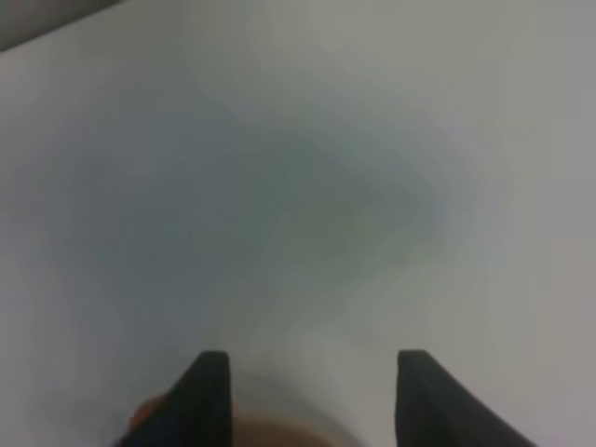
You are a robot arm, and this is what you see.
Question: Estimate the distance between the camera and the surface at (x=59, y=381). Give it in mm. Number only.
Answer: 194

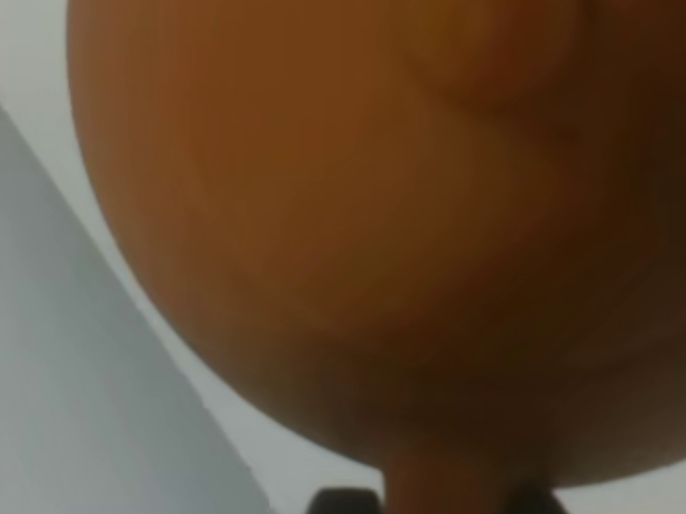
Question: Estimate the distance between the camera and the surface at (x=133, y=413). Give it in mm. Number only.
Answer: 439

